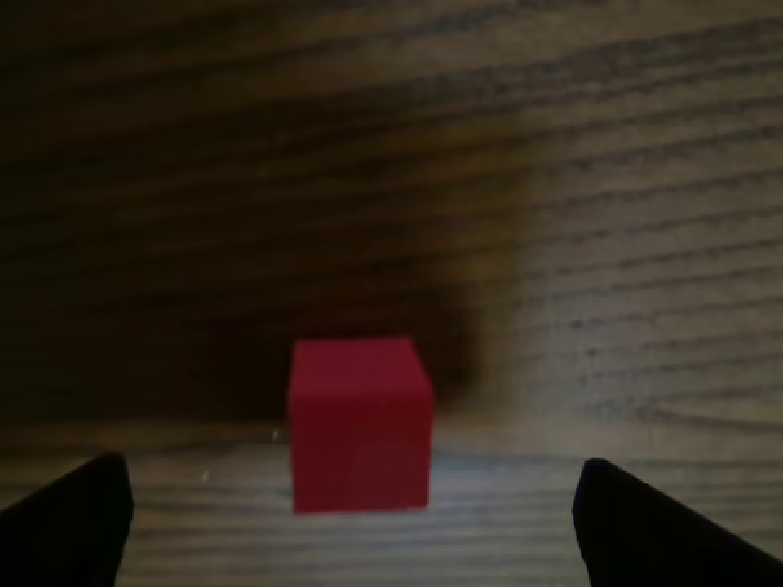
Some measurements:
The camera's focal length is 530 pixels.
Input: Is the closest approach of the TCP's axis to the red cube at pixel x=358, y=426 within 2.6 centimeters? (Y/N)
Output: Y
